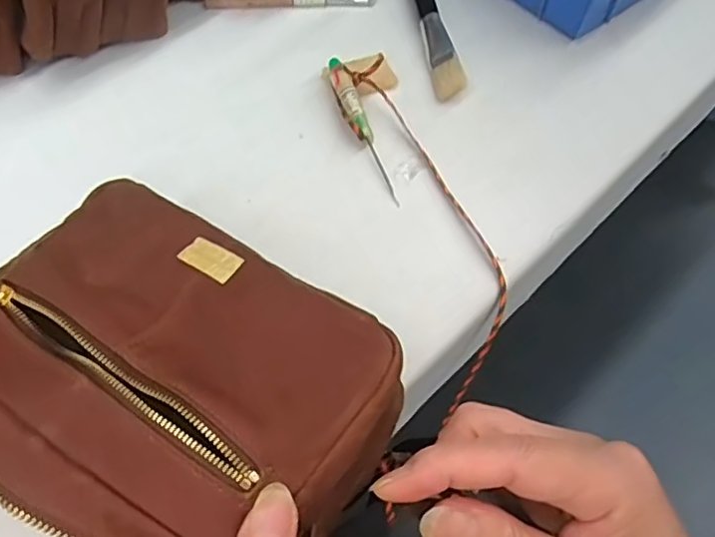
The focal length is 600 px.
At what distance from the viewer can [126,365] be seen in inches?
9.13

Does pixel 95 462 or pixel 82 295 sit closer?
pixel 95 462

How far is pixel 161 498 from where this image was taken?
206 millimetres

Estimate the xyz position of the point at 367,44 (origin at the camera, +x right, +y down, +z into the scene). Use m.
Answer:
(0.007, -0.164, 0.443)

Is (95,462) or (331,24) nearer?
(95,462)

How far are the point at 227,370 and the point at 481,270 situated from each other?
172mm

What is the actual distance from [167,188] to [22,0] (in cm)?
15.3

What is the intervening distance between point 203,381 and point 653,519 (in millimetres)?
160

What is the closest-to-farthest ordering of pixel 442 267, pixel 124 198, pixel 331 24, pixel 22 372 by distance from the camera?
pixel 22 372 < pixel 124 198 < pixel 442 267 < pixel 331 24

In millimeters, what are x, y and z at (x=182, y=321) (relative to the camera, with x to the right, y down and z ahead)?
(-73, 22, 247)

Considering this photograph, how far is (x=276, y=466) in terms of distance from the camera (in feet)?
0.713

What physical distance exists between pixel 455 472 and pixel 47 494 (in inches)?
5.51

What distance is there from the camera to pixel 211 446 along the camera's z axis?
0.699ft

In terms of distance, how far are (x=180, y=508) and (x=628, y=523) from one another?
14.7 centimetres

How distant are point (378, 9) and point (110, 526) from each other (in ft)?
1.317

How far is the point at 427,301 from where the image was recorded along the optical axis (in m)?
0.345

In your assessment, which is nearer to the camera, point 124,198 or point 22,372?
point 22,372

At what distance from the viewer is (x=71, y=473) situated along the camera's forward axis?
0.682 ft

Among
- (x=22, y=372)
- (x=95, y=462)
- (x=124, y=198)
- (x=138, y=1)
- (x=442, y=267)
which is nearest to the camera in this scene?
(x=95, y=462)

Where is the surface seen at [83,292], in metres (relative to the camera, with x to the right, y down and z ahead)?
(-0.118, 0.011, 0.255)

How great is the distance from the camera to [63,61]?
0.435m

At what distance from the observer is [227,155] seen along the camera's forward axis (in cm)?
39.3

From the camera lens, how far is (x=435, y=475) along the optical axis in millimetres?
193
